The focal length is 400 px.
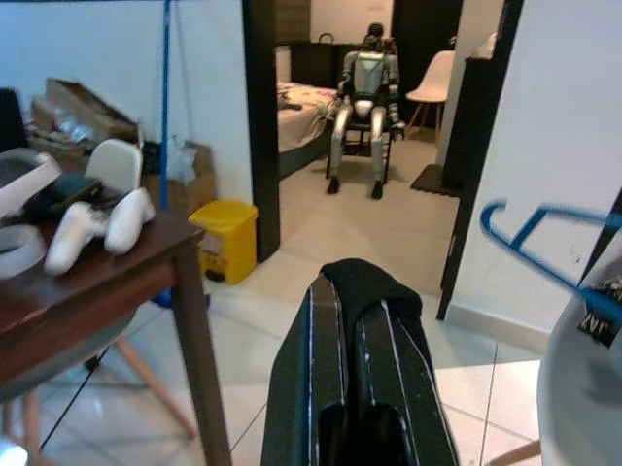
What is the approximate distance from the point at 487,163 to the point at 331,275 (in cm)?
113.8

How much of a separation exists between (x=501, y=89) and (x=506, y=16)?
0.558ft

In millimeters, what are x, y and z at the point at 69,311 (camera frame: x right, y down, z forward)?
(-273, 89, 440)

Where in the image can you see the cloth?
(371,287)

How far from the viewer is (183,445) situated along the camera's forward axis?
943 millimetres

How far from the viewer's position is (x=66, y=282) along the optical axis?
45.2 cm

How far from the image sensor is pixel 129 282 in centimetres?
49.8

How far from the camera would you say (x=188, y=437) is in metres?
0.962

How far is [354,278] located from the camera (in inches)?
3.71

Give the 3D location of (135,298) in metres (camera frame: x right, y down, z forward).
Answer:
(-0.231, 0.087, 0.511)

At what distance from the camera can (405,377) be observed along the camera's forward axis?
0.233 feet

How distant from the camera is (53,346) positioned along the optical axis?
0.439 meters

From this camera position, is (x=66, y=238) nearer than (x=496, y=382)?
Yes

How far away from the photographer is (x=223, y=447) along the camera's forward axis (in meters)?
0.773

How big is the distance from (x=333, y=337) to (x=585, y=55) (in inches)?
44.97

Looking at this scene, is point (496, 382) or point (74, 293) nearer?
point (74, 293)

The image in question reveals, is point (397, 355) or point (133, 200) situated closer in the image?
point (397, 355)

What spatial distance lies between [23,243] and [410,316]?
507 mm
